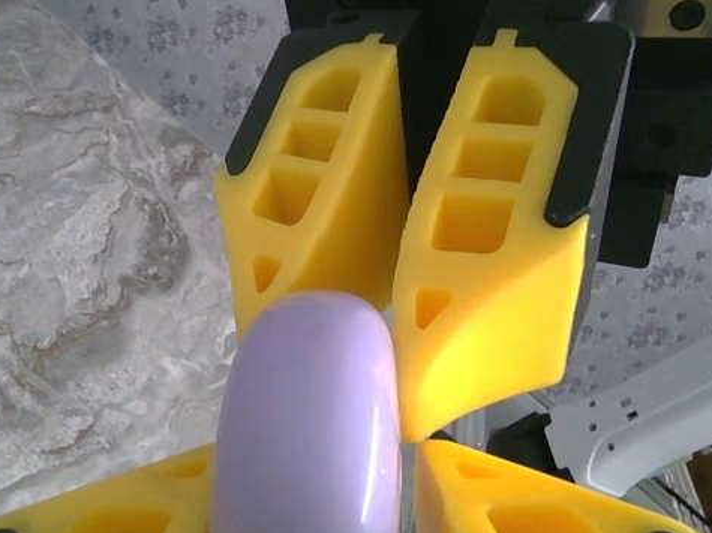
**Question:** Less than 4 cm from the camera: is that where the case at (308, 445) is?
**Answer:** no

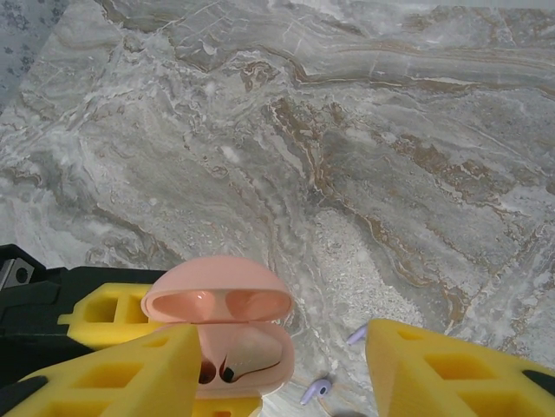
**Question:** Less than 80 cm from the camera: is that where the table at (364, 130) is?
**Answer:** yes

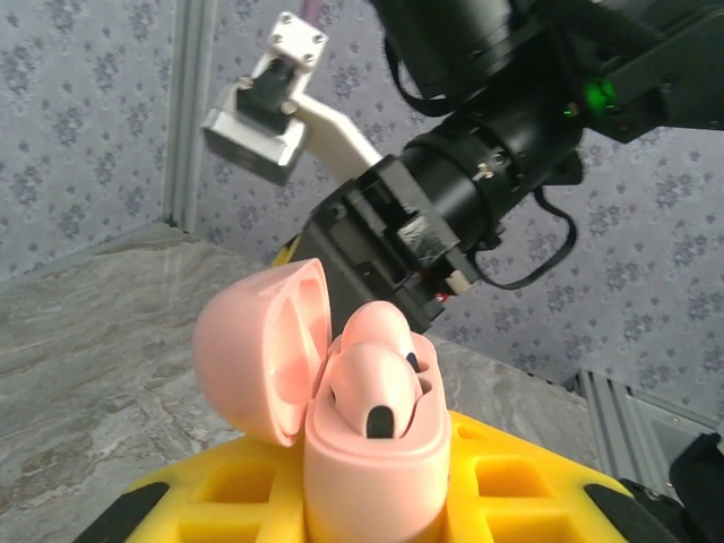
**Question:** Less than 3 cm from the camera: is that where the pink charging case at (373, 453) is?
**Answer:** no

